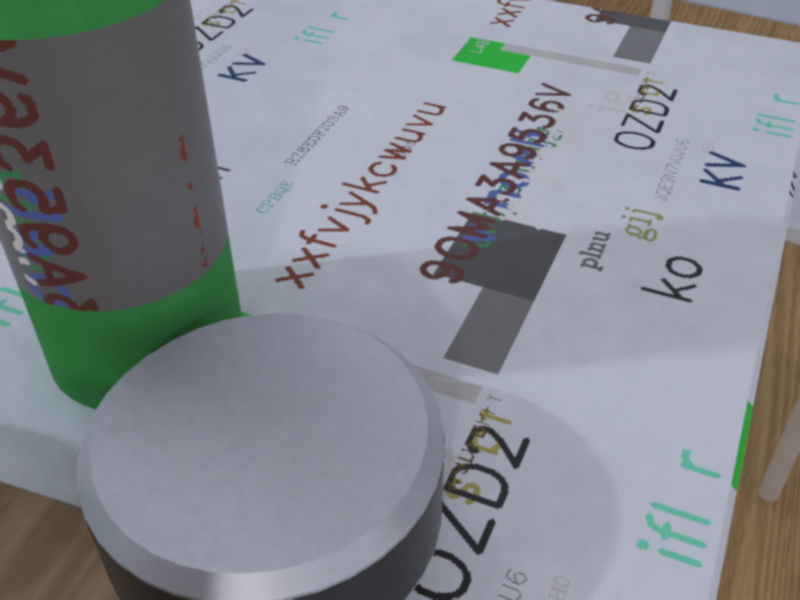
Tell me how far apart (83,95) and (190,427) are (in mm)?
78

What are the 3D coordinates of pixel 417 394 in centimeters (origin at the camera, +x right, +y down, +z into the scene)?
(0.4, 2.3, 21.5)

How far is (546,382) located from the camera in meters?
0.269

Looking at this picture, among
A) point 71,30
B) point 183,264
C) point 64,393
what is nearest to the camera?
point 71,30

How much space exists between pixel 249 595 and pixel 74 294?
0.095 metres

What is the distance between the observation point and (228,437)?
206mm

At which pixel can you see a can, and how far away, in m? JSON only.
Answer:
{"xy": [266, 466], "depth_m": 0.199}

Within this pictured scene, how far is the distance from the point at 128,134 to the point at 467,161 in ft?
0.585

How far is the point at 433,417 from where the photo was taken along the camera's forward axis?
0.212 m

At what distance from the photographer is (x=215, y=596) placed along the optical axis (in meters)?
0.179

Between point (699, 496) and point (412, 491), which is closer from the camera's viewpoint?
point (412, 491)

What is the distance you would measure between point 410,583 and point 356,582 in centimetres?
2.4

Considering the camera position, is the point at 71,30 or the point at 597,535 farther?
the point at 597,535

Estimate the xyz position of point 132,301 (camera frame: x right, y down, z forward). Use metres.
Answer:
(-0.070, 0.000, 0.234)

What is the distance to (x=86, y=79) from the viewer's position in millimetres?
193

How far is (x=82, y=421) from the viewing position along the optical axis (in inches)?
10.16

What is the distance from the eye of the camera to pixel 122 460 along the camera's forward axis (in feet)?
0.659

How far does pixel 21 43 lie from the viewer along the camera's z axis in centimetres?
18.4
